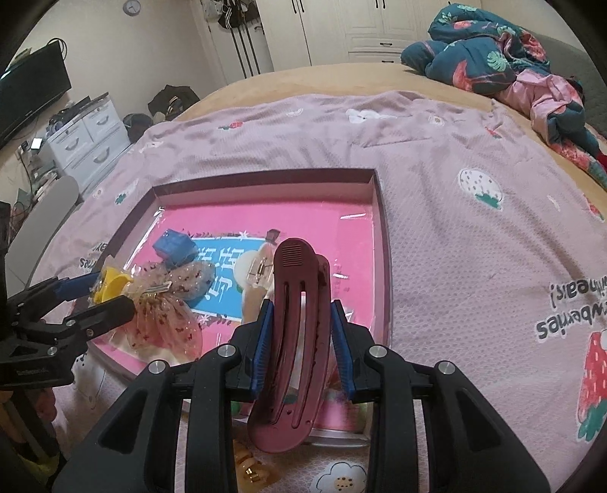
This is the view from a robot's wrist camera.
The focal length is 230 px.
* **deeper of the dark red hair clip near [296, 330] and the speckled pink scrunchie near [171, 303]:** The speckled pink scrunchie
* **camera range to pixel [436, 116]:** 35.0 cm
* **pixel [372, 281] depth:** 17.7 cm
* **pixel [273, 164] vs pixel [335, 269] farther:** Pixel [273, 164]
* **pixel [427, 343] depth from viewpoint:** 13.4 cm
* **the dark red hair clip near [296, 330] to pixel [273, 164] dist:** 25.0 cm
